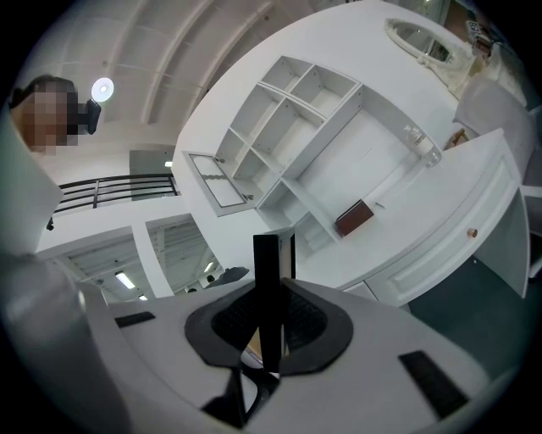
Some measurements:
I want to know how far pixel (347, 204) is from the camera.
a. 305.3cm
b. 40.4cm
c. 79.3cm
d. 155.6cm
c.

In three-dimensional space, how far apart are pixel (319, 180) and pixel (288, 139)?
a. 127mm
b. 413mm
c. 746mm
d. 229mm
b.

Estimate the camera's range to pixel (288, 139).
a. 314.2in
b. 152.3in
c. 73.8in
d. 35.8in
d.

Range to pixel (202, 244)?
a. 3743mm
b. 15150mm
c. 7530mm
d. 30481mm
a.

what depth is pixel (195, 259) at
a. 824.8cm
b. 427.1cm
b.

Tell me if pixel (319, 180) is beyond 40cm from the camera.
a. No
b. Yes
b.

